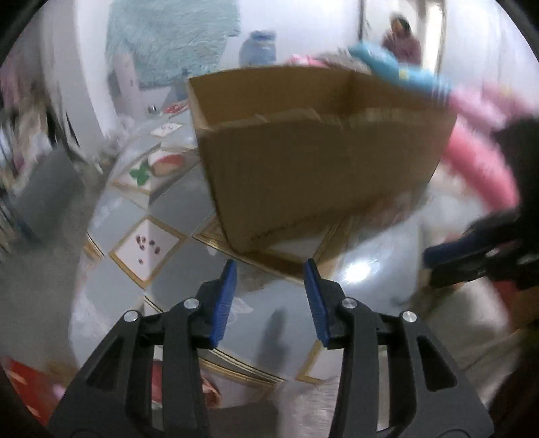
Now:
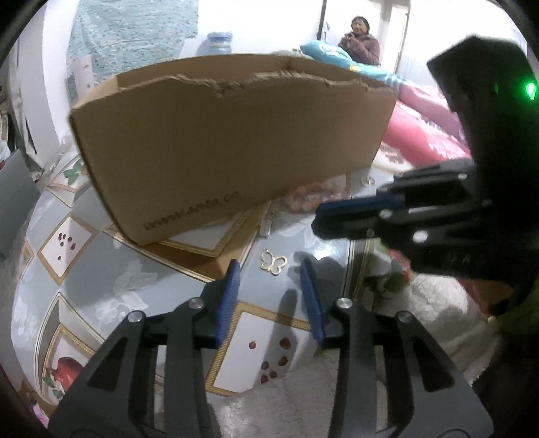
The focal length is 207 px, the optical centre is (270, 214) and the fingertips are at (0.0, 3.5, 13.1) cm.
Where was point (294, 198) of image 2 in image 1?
[374, 214]
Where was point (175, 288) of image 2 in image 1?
[279, 294]
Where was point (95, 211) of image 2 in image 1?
[179, 215]
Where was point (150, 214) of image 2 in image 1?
[259, 228]
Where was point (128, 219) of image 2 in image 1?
[240, 232]
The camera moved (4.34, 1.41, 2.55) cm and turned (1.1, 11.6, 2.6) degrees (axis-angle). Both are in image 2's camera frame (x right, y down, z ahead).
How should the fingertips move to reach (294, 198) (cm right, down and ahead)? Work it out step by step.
Same point in image 1: (374, 214)
Lens distortion: too large to triangulate
Depth by eye ≈ 18.7 cm
Right of the camera = (x - centre x) × depth / focal length = (294 - 270) × 18.7 / 207 = 2.2 cm
Down from the camera = (y - centre y) × depth / focal length = (198 - 214) × 18.7 / 207 = -1.4 cm
From the fingertips = (right, down, depth) - fingertips = (2.2, -1.4, 18.7) - (0.0, 3.5, 13.1) = (2.2, -4.9, 5.6) cm
Between the fingers? no
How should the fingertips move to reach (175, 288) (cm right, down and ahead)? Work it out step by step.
Same point in image 1: (279, 294)
Lens distortion: too large to triangulate
Depth by eye ≈ 12.2 cm
Right of the camera ≈ -6.4 cm
Down from the camera ≈ 5.0 cm
From the fingertips = (right, down, depth) - fingertips = (-6.4, 5.0, 12.2) - (0.0, 3.5, 13.1) = (-6.4, 1.5, -0.9) cm
Between the fingers? no
